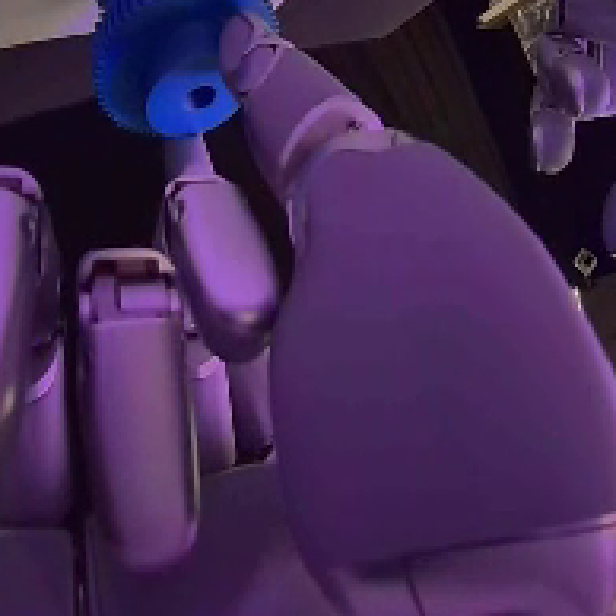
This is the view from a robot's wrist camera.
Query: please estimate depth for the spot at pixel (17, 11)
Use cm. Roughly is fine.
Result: I'd say 12 cm.
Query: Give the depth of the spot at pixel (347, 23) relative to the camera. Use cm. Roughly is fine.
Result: It's about 44 cm away.
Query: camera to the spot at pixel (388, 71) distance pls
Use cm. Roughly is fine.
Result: Approximately 139 cm.
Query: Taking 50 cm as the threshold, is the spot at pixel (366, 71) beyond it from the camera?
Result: Yes.
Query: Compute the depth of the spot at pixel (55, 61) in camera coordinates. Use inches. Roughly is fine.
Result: I'd estimate 7 in.
